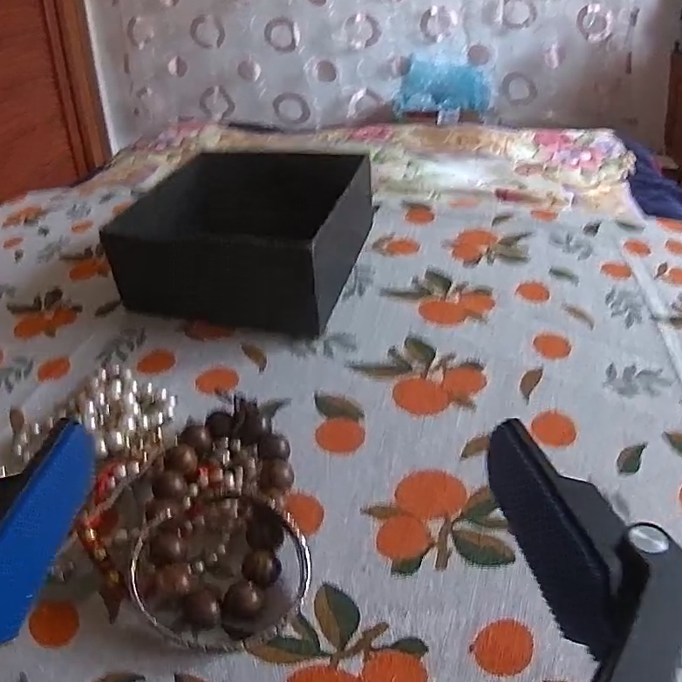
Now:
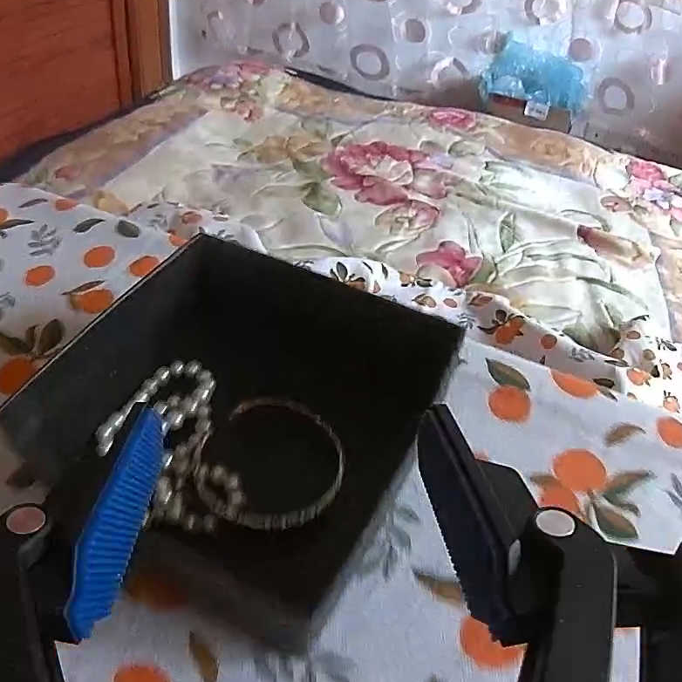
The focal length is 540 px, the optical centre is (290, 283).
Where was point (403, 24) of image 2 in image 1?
[315, 68]
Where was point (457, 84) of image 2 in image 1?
[373, 111]
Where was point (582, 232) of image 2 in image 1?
[500, 194]
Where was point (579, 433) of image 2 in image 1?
[473, 222]
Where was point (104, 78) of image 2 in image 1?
[61, 154]
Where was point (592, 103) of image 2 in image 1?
[499, 99]
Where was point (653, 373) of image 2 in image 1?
hidden
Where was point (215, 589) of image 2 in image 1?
[257, 256]
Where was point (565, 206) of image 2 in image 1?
[483, 179]
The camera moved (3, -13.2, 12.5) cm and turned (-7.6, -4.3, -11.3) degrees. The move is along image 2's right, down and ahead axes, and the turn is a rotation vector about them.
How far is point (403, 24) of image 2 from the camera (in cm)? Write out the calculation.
In image 1: (315, 68)
Lens distortion: too large to triangulate
Depth by eye ≈ 177.0 cm
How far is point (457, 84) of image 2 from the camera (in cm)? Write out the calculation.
In image 1: (373, 111)
Lens distortion: too large to triangulate
Depth by eye ≈ 181.1 cm
